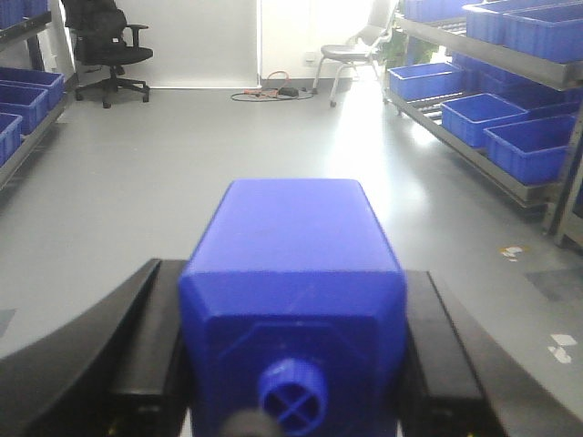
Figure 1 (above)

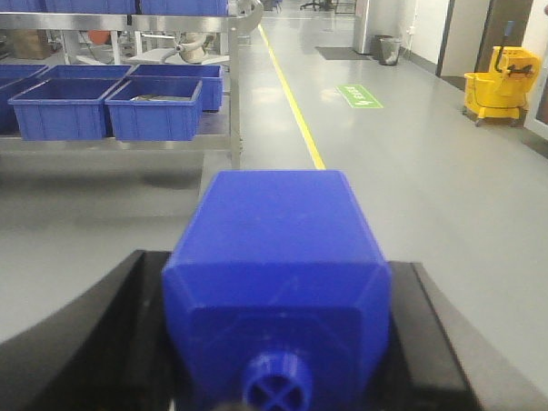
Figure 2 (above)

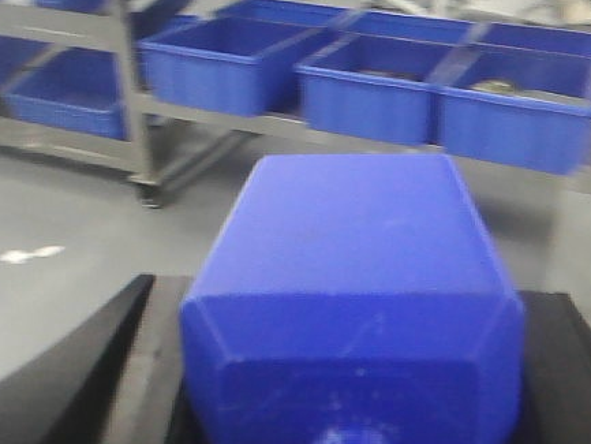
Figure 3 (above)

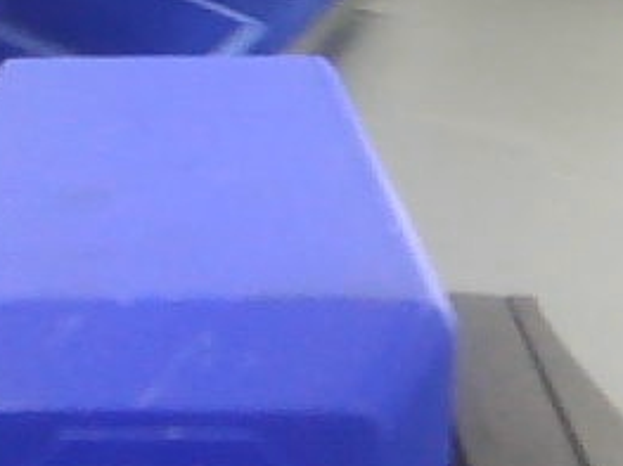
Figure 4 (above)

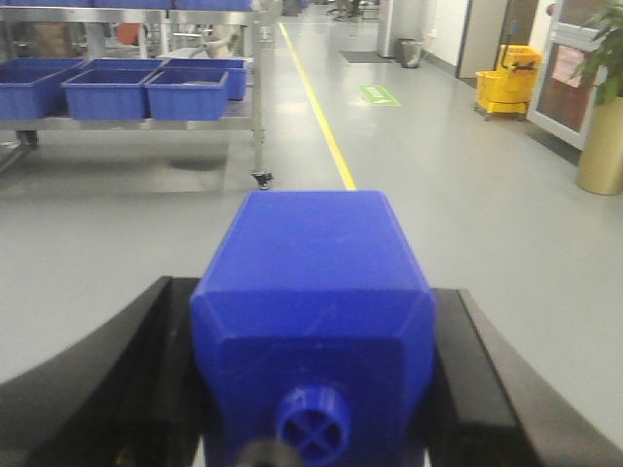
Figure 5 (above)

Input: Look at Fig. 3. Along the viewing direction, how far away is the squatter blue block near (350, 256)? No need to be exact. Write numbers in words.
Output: ten centimetres
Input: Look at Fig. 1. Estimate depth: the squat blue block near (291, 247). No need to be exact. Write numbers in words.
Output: nine centimetres
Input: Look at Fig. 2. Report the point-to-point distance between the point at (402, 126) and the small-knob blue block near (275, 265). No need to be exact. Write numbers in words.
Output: three hundred thirty-seven centimetres
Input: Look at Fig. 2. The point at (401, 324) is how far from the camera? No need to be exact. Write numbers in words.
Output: nine centimetres
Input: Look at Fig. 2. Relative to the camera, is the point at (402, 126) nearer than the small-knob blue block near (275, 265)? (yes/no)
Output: no
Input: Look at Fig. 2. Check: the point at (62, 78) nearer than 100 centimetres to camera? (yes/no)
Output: no
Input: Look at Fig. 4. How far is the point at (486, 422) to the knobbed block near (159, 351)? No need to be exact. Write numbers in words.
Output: three centimetres
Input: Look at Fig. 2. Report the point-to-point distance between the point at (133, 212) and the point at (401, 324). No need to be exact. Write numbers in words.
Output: two hundred fifteen centimetres
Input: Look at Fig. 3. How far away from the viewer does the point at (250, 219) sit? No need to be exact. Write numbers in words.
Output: eleven centimetres
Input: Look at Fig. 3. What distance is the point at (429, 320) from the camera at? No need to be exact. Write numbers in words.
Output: eight centimetres
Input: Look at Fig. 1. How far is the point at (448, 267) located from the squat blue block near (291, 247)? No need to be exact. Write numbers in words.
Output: one hundred eighty-eight centimetres
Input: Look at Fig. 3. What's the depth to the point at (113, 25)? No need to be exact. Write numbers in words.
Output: one hundred ninety-two centimetres
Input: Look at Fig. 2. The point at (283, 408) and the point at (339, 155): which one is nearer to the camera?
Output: the point at (283, 408)
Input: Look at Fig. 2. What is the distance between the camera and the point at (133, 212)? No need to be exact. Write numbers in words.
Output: two hundred twelve centimetres
